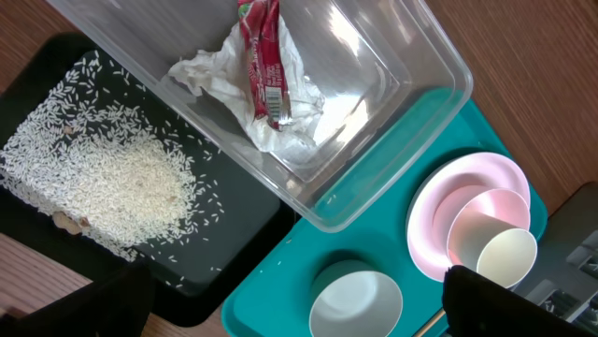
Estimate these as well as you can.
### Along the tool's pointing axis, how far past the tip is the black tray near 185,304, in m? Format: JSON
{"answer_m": 0.180}

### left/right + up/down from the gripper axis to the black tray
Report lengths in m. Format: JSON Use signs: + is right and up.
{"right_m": -0.136, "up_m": -0.230}

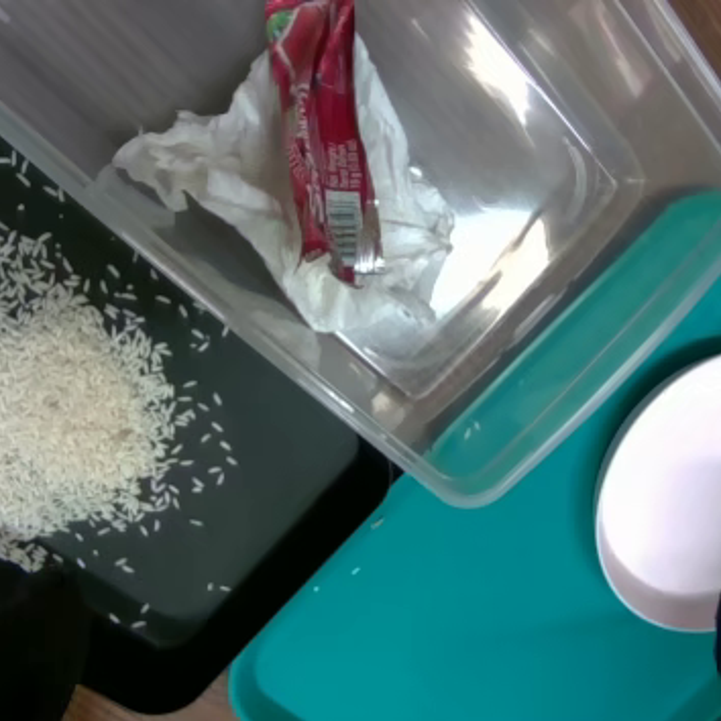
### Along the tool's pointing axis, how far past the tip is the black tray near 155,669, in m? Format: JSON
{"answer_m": 0.178}

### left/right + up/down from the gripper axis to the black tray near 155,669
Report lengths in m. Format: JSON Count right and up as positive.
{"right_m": -0.136, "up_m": -0.232}

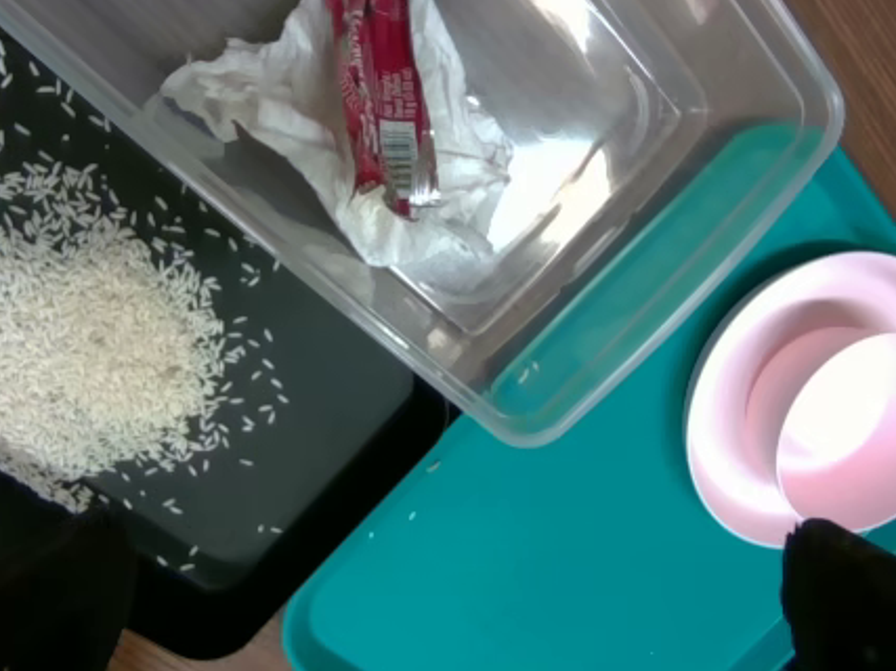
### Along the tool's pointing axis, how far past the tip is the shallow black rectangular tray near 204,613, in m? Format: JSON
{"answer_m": 0.178}

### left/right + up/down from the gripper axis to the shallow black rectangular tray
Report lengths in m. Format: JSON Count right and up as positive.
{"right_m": -0.136, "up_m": -0.232}

